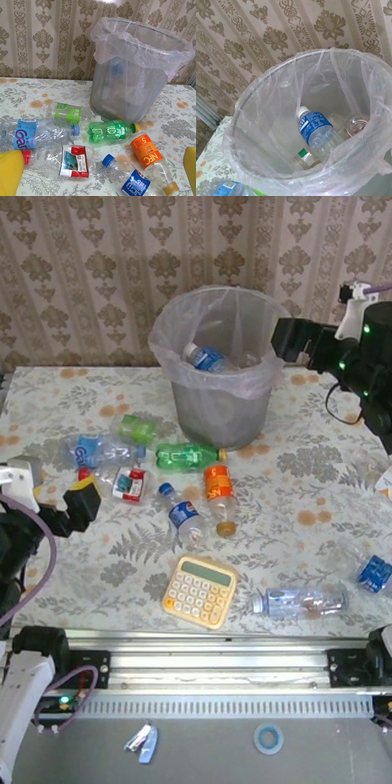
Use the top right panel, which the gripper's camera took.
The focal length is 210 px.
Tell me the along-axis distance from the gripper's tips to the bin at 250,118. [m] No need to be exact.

Close to 0.27m.

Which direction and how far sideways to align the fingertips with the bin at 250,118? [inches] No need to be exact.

Maybe 3in to the left.

